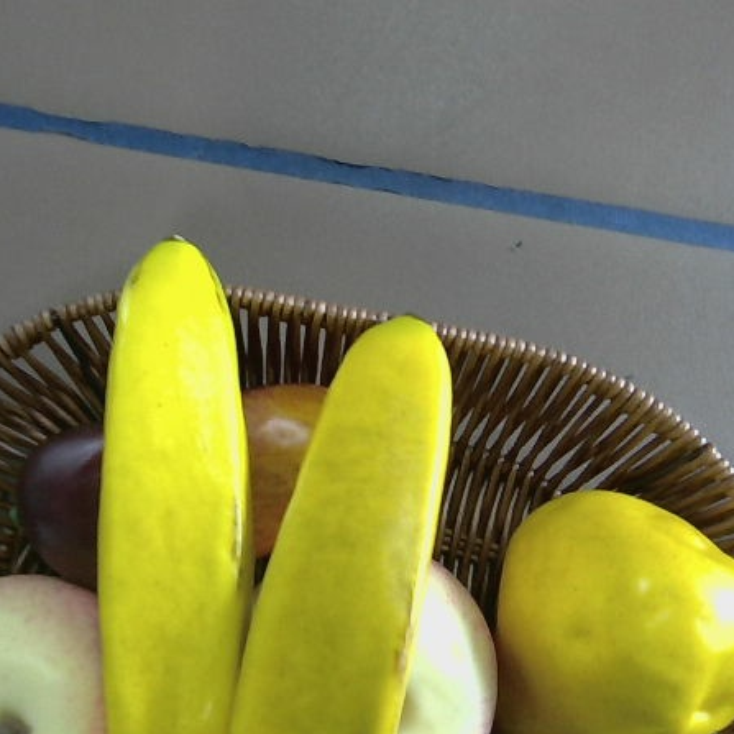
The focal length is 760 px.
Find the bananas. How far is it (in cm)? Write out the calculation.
Position in the image: (350, 541)
Opposite edges: (274, 544), (427, 574)
Size in pixels = √((427 - 274)² + (574 - 544)²) = 156 px
True size ≈ 3.7 cm
Depth = focal length × true size / size in pixels = 760 × 3.7 / 156 = 18.0 cm
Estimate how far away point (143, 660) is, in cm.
17.8
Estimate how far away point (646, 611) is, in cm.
19.6
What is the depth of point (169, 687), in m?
0.177
